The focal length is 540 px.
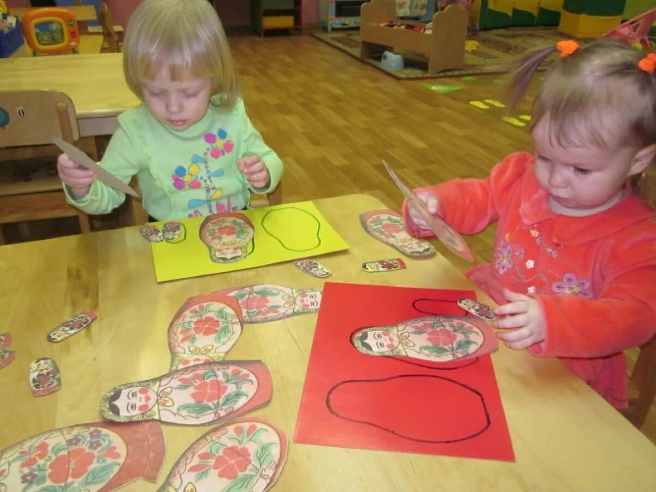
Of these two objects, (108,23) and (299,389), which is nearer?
(299,389)

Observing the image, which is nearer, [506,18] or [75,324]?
[75,324]

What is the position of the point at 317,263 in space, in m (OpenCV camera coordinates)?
(-0.02, 0.03, 0.78)

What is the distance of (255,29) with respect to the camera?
5.84 metres

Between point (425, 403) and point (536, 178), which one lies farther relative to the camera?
point (536, 178)

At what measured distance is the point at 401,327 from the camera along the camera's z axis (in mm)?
654

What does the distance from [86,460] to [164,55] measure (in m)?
0.62

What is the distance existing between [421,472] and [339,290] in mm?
288

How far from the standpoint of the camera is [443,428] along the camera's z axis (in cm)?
52

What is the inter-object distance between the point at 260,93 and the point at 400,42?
1200mm

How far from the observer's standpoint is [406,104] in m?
3.51

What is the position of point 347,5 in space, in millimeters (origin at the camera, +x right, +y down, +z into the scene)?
(201, -2536, 5723)

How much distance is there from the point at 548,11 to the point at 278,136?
13.9 ft

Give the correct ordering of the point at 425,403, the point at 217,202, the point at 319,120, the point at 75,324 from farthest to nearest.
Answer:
the point at 319,120 → the point at 217,202 → the point at 75,324 → the point at 425,403

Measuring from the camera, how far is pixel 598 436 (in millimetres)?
506

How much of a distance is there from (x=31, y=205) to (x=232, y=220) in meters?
0.94

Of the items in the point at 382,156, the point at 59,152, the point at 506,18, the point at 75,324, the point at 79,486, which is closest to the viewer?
the point at 79,486

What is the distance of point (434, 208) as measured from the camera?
2.73ft

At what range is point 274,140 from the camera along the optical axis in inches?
117

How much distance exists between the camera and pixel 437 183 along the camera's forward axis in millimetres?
2438

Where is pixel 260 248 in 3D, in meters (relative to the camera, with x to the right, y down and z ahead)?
(-0.10, 0.00, 0.81)

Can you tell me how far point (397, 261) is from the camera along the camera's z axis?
30.9 inches

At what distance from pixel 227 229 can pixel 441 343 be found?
40 centimetres
